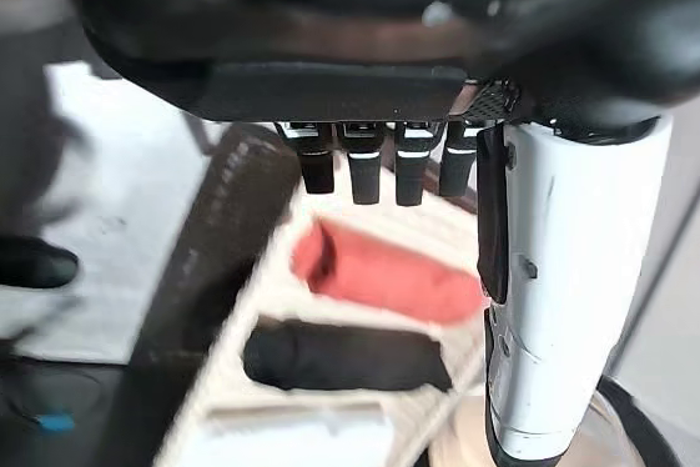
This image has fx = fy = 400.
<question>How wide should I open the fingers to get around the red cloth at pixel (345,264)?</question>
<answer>Approximately 5.8 cm.</answer>
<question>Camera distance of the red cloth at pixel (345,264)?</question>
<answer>Approximately 33.9 cm.</answer>
